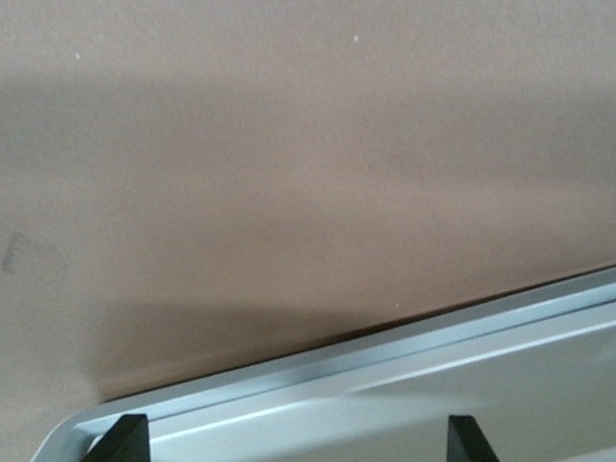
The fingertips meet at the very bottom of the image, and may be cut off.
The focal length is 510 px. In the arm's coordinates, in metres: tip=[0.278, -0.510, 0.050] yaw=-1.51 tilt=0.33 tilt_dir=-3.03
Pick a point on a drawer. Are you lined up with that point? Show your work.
Drawer: at (366, 358)
Going straight down, the gripper lands at: (302, 355)
Offset right in the picture ~ 0.026 m
Offset up in the picture ~ -0.002 m
Picture right, in the arm's axes = (cos(yaw), sin(yaw)) = (cos(-1.51), sin(-1.51)) = (0.061, -0.998)
Picture up, in the arm's axes = (-sin(yaw), cos(yaw)) = (0.998, 0.061)
Move = offset right * picture right + offset up * picture up = 0.026 * (0.061, -0.998) + (-0.002) * (0.998, 0.061) = (0.000, -0.026) m
New position = tip + move = (0.278, -0.510) + (0.000, -0.026) = (0.278, -0.536) m
Distance to move = sqrt(0.000**2 + (-0.026)**2) = 0.026 m
Lined up (within 0.02 m)? 0.026 >= 0.02, so no
